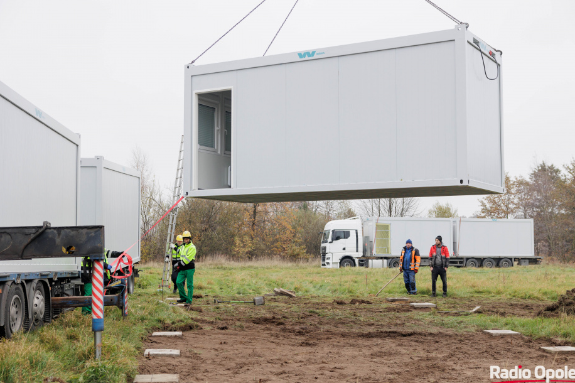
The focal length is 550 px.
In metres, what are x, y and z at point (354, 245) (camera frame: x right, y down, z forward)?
(3.48, 2.80, 28.21)

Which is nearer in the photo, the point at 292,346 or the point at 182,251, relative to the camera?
the point at 292,346

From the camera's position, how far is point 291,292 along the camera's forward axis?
1506 cm

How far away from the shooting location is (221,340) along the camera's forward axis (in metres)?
8.33

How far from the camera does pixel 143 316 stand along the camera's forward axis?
962 cm

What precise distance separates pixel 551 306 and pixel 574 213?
103 ft

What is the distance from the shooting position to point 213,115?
10.1 m

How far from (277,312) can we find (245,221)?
85.8ft

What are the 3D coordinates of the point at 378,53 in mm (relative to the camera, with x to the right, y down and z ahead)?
(1329, -2005, 7987)

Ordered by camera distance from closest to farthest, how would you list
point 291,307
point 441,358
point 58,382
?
point 58,382 < point 441,358 < point 291,307

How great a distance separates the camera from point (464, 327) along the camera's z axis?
9553mm

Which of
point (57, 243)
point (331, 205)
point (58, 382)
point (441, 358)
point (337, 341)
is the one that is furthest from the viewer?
point (331, 205)

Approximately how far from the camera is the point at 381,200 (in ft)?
149

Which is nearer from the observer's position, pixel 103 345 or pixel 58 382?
pixel 58 382

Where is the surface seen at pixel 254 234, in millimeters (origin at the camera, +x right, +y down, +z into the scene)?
(-2292, 2993, 38111)

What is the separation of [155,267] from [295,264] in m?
8.84

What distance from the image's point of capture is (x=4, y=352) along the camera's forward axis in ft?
16.7

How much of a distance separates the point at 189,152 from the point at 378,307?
5966mm

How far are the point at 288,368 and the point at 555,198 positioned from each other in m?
37.9

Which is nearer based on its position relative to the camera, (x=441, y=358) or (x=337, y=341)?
(x=441, y=358)

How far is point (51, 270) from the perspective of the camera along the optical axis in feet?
29.4

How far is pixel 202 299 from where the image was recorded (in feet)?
46.0

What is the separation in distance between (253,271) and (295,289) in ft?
29.2
